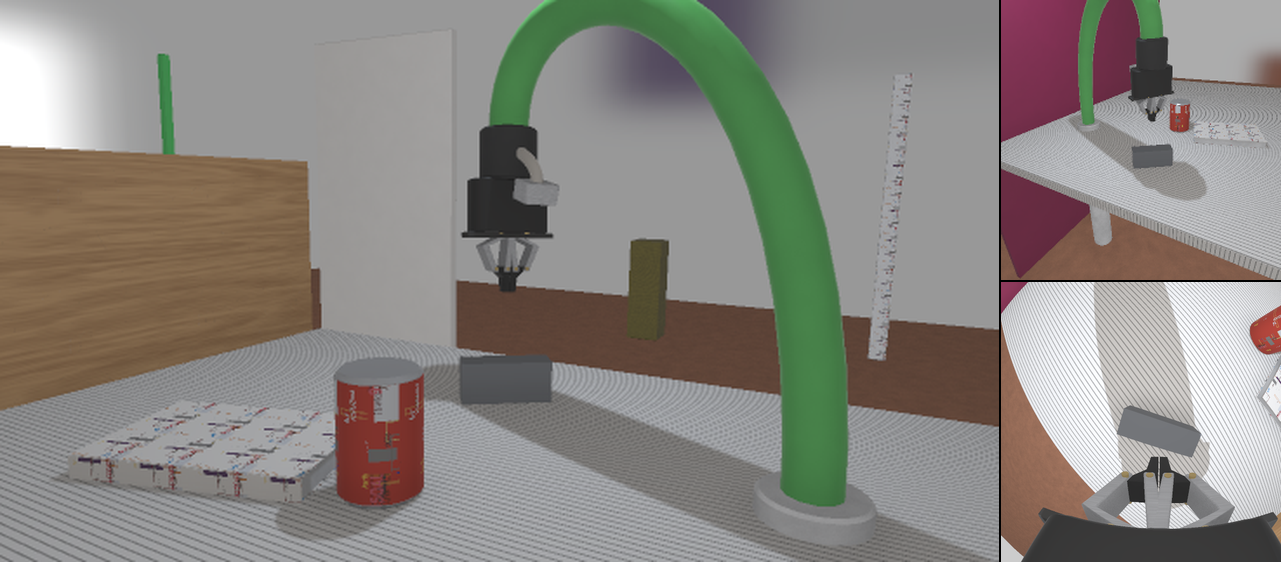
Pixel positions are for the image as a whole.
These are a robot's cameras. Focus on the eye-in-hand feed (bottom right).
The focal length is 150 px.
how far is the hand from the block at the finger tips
84 millimetres
